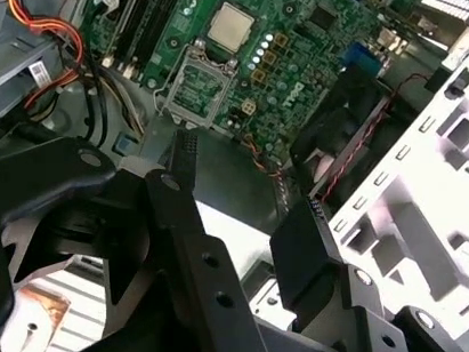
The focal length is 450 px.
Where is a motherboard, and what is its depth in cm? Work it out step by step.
Pixel: (239, 34)
Edges: (100, 53), (395, 53)
Size in pixels = 395 - 100 = 295 px
Physical size ~ 25.9 cm
Depth = focal length * physical size / size in pixels = 450 * 25.9 / 295 = 39.5 cm
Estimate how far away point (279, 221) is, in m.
0.378
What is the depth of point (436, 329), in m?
0.115
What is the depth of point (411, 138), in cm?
28.6
